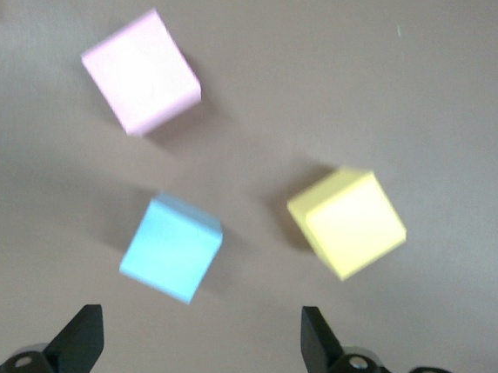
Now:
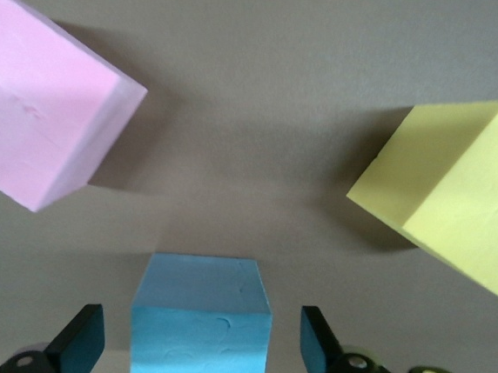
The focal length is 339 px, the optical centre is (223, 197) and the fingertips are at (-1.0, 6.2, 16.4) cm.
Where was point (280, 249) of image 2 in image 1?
[236, 223]
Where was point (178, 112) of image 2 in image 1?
[212, 117]
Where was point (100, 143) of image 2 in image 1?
[168, 115]
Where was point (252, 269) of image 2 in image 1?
[217, 223]
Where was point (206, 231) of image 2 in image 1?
[198, 192]
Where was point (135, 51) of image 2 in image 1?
[203, 74]
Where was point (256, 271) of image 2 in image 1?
[219, 226]
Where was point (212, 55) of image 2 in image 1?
[243, 94]
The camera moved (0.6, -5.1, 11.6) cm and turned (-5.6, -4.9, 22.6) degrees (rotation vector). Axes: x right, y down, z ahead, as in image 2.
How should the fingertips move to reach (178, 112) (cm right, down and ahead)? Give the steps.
Match in image 1: (212, 117)
Lens distortion: small
Without the rotation = (212, 117) rotated by (5.6, 4.9, -22.6) degrees = (203, 87)
Parallax in x = 203 - 178 = 25 px
Pixels from centre = 203 - 223 = -20 px
Depth = (focal length · move right - pixels from centre · move ahead) / parallax = (339 · 0.6 - (-20) · 11.6) / 25 = (203.4 - (-232)) / 25 = 435.4 / 25 = 17.4 cm
Right of the camera = (x - centre x) · depth / focal length = (178 - 223) · 17.4 / 339 = -2.3 cm
Down from the camera = (y - centre y) · depth / focal length = (112 - 197) · 17.4 / 339 = -4.4 cm
Offset = (right, down, depth) - fingertips = (-2.3, -4.4, 17.4) - (-1.0, 6.2, 16.4) = (-1.3, -10.6, 1.0) cm
If I closed now, would that point be between the fingertips? no
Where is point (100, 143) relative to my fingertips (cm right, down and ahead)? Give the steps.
Match in image 1: (168, 115)
Lens distortion: small
Without the rotation = (168, 115) rotated by (5.6, 4.9, -22.6) degrees = (162, 104)
Parallax in x = 162 - 100 = 62 px
Pixels from centre = 162 - 223 = -61 px
Depth = (focal length · move right - pixels from centre · move ahead) / parallax = (339 · 0.6 - (-61) · 11.6) / 62 = (203.4 - (-707.6)) / 62 = 911 / 62 = 14.7 cm
Right of the camera = (x - centre x) · depth / focal length = (100 - 223) · 14.7 / 339 = -5.3 cm
Down from the camera = (y - centre y) · depth / focal length = (143 - 197) · 14.7 / 339 = -2.3 cm
Offset = (right, down, depth) - fingertips = (-5.3, -2.3, 14.7) - (-1.0, 6.2, 16.4) = (-4.3, -8.5, -1.7) cm
If I closed now, would that point be between the fingertips? no
